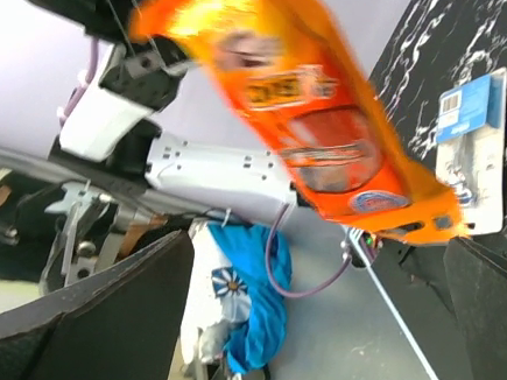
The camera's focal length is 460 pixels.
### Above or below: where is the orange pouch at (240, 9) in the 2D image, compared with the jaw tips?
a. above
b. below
a

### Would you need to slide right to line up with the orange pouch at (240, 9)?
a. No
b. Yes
a

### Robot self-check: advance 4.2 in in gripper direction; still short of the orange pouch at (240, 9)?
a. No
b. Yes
a

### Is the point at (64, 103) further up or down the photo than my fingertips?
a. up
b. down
a

